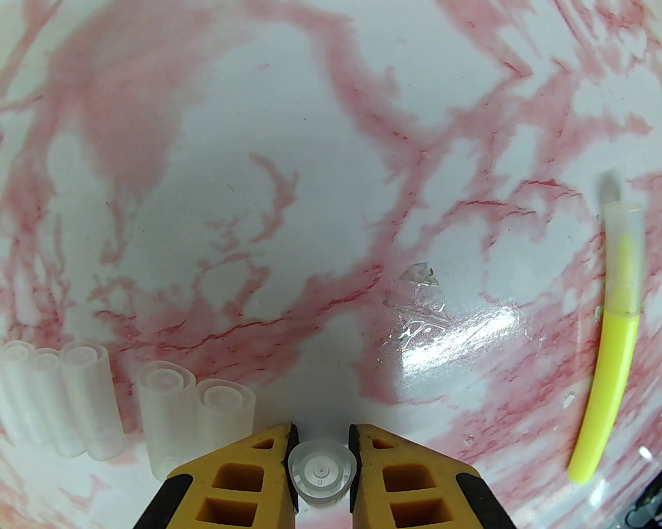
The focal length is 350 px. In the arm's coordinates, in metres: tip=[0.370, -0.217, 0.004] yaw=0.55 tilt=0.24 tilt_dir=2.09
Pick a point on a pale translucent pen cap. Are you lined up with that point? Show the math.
Pale translucent pen cap: at (47, 377)
Where the gripper would land: (303, 428)
Error right in the picture ≈ -0.084 m
Error up in the picture ≈ 0.012 m
Picture right, in the arm's axes = (cos(yaw), sin(yaw)) = (cos(0.55), sin(0.55)) = (0.853, 0.523)
Picture up, in the arm's axes = (-sin(yaw), cos(yaw)) = (-0.523, 0.853)
Move = error right * picture right + error up * picture up = -0.084 * (0.853, 0.523) + 0.012 * (-0.523, 0.853) = (-0.078, -0.034) m
Goal = tip + move = (0.370, -0.217) + (-0.078, -0.034) = (0.292, -0.251) m
Distance to move = sqrt((-0.078)^2 + (-0.034)^2) = 0.085 m
Lined up (within 0.02 m)? 0.085 >= 0.02, so no
